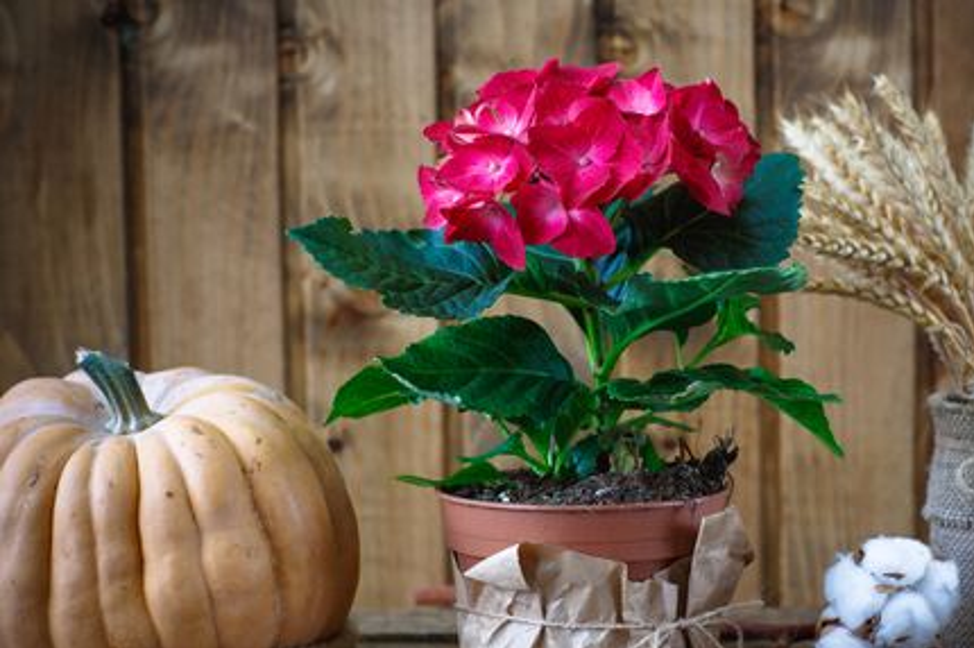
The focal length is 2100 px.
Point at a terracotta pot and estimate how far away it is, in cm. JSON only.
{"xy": [581, 529], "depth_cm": 89.6}
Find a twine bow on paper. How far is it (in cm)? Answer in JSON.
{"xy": [646, 640], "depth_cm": 90.4}
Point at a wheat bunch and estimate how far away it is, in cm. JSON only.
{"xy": [913, 223], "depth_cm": 101.2}
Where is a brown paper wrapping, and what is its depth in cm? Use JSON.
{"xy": [594, 637], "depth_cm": 90.1}
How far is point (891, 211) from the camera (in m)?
1.009
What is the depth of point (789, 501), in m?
1.283
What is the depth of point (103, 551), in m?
0.897
